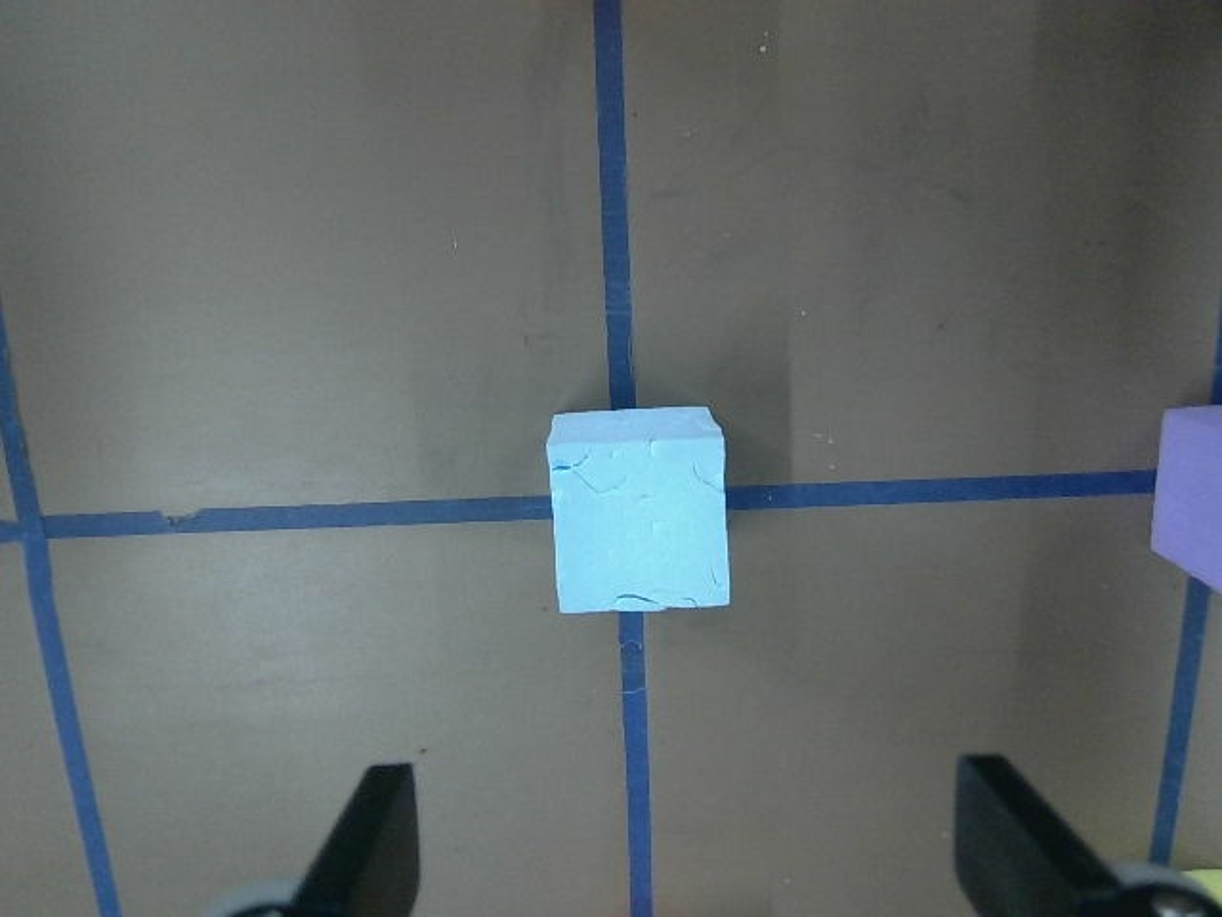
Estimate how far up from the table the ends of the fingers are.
About 0.204 meters

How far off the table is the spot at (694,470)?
About 0.060 meters

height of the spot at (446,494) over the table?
About 0.000 meters

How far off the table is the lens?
About 0.344 meters

